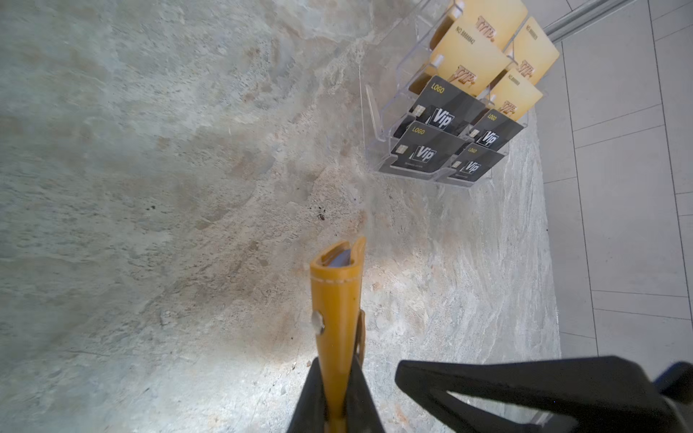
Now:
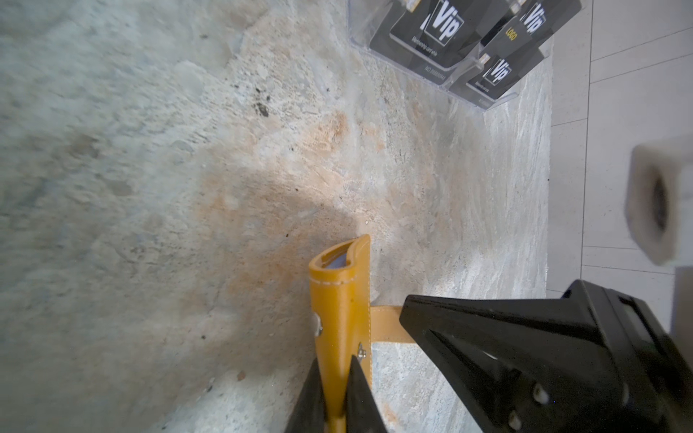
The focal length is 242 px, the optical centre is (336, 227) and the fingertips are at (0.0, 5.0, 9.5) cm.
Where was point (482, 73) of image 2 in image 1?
[458, 170]
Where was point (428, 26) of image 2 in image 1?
[414, 157]
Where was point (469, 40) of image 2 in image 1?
[443, 158]
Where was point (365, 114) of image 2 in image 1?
[377, 208]
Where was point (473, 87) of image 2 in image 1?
[453, 178]
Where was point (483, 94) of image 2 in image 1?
[463, 180]
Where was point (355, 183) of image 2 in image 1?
[372, 250]
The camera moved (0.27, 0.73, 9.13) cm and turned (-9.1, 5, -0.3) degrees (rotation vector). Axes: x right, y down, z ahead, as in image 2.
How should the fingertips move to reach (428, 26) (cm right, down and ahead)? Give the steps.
Same point in image 1: (414, 157)
Lens distortion: small
Corrected for the turn = (414, 157) rotated by (9.1, -5, 0.3) degrees = (396, 116)
Disparity in y = 116 - 26 = 90 px
Pixels from centre = 116 - 227 = -111 px
Depth = (focal length × move down - pixels from centre × move ahead) / disparity = (242 × 0.73 - (-111) × 9.13) / 90 = (176.66 - (-1013.43)) / 90 = 1190.09 / 90 = 13.2 cm
Right of the camera ≈ 5.0 cm
Down from the camera ≈ -10.3 cm
From the fingertips = (right, down, depth) - fingertips = (5.0, -10.3, 13.2) - (0.0, 5.0, 9.5) = (5.0, -15.3, 3.7) cm
Would closing now pinch that exact spot? no
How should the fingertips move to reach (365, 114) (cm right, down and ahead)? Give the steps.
Same point in image 1: (377, 208)
Lens distortion: small
Corrected for the turn = (377, 208) rotated by (9.1, -5, 0.3) degrees = (356, 169)
Disparity in y = 169 - 114 = 55 px
Pixels from centre = 169 - 227 = -58 px
Depth = (focal length × move down - pixels from centre × move ahead) / disparity = (242 × 0.73 - (-58) × 9.13) / 55 = (176.66 - (-529.54)) / 55 = 706.2 / 55 = 12.8 cm
Right of the camera ≈ 1.5 cm
Down from the camera ≈ -5.7 cm
From the fingertips = (right, down, depth) - fingertips = (1.5, -5.7, 12.8) - (0.0, 5.0, 9.5) = (1.5, -10.7, 3.3) cm
Would closing now pinch that exact spot? no
